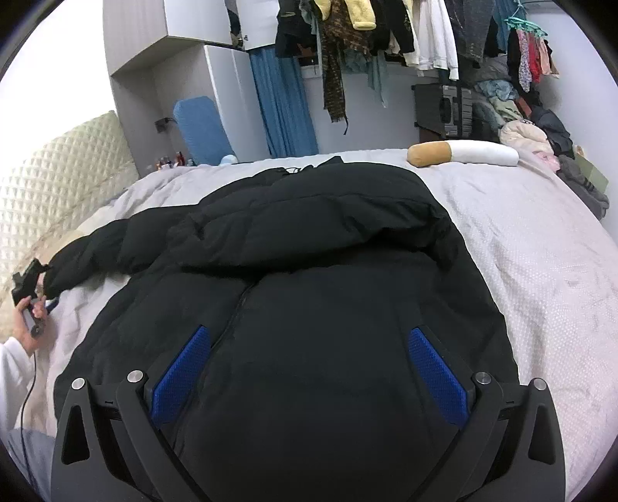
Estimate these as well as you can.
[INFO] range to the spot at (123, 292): 31 cm.
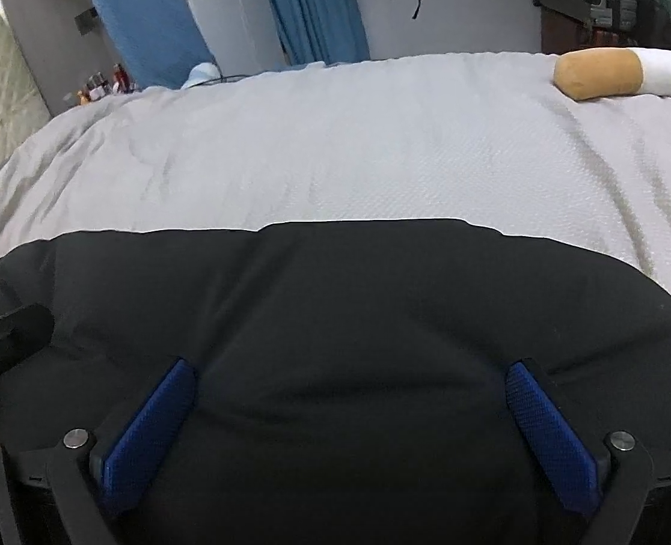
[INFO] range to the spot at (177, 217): 36 cm.
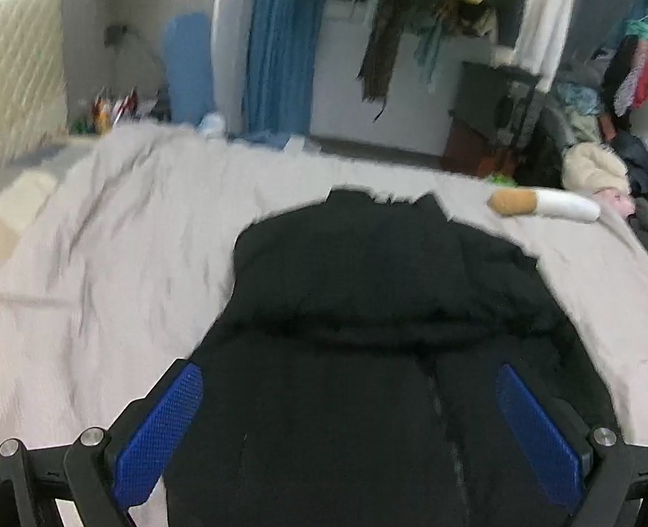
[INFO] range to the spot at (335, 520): 23 cm.
